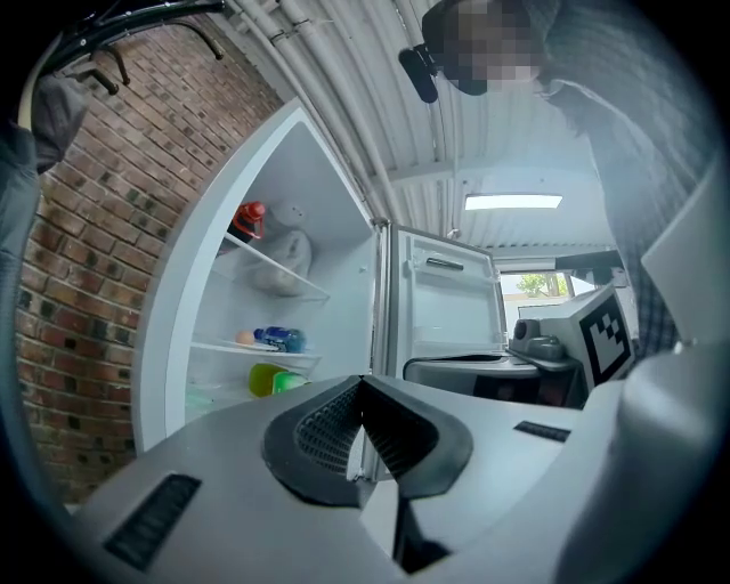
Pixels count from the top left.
Give the pixel coordinates of the egg.
(x=242, y=338)
Say the depth of pixel (x=217, y=278). Answer in cm. No need to be exact. Answer in a sentence.
Its depth is about 45 centimetres.
what is distance of pixel (x=477, y=219) to the camera
Answer in cm. No need to be exact. Tell me briefly.
Estimated at 223 centimetres.
